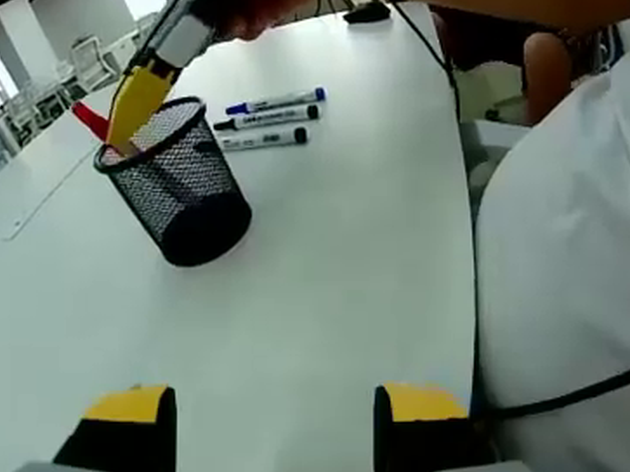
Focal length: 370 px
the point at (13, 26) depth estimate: 147.2 inches.
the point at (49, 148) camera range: 27.2 inches.
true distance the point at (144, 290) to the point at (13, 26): 270.6 inches.
